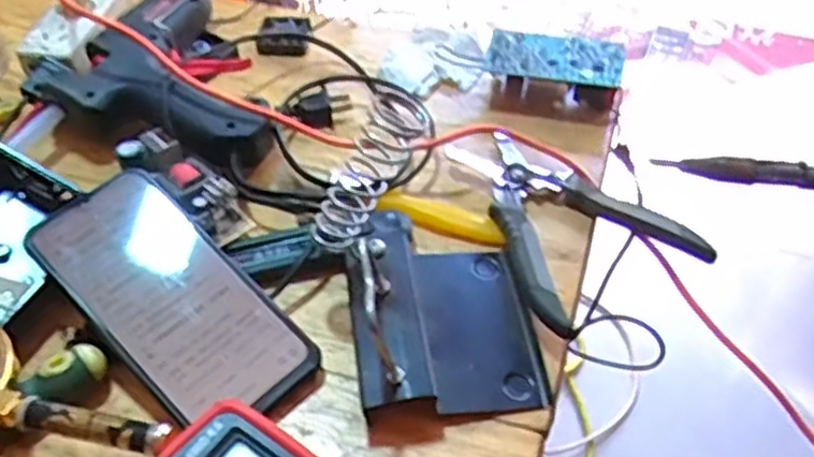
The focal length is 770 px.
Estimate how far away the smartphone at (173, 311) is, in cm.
41.5
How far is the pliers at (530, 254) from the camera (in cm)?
47.8
